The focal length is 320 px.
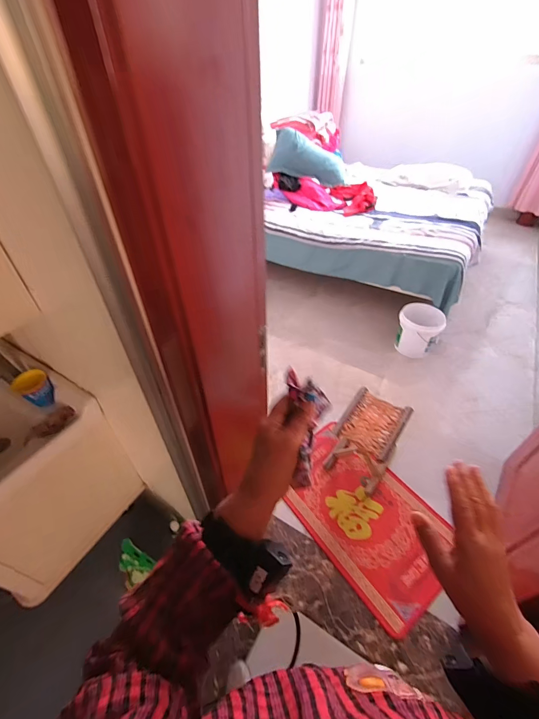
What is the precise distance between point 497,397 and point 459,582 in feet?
5.618

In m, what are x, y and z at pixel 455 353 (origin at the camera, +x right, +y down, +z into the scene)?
(1.060, -0.037, 1.847)

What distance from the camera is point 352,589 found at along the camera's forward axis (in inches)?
45.52

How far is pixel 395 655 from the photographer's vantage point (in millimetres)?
1046

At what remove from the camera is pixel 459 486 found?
365 millimetres

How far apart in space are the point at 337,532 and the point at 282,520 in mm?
221

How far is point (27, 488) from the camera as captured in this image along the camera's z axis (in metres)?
0.804

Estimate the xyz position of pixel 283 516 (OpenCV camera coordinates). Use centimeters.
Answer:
(5.6, 62.4, 129.1)

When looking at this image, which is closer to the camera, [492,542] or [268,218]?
[492,542]

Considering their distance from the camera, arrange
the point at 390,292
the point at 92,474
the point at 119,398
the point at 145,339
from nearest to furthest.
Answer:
the point at 145,339
the point at 119,398
the point at 92,474
the point at 390,292

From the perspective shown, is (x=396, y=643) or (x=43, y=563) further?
(x=396, y=643)

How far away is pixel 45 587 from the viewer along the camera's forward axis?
0.921 m

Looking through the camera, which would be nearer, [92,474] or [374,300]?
[92,474]

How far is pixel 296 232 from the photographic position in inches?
80.45

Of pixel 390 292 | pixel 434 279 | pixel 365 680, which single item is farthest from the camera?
pixel 390 292

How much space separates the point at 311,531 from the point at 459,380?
117.7 centimetres

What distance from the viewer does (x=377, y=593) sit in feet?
3.787

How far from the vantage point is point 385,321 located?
201.7cm

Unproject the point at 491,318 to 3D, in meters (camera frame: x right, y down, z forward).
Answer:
(1.539, -0.285, 2.247)

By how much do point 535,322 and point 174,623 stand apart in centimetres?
257.4

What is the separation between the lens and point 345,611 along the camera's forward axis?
3.670ft

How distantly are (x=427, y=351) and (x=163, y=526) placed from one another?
5.414 feet

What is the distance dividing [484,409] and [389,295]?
83.7 cm
